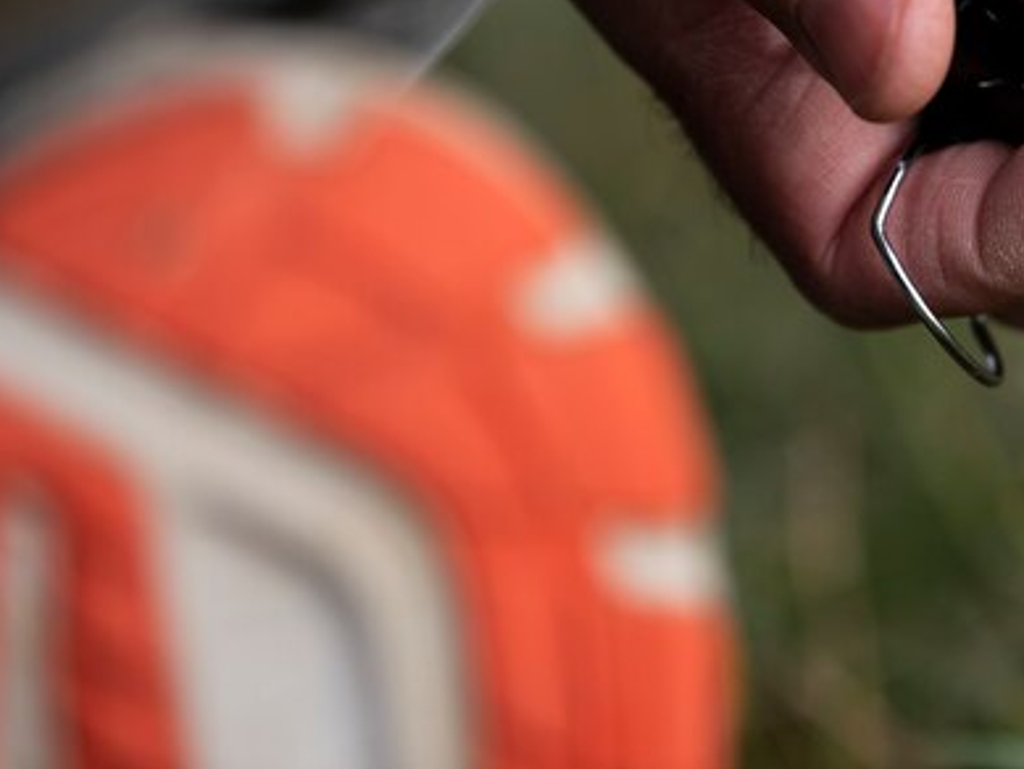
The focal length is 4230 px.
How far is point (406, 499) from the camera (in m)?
0.384
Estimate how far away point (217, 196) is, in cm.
38.6
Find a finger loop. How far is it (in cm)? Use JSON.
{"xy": [917, 301], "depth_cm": 47.9}
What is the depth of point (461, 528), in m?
0.384
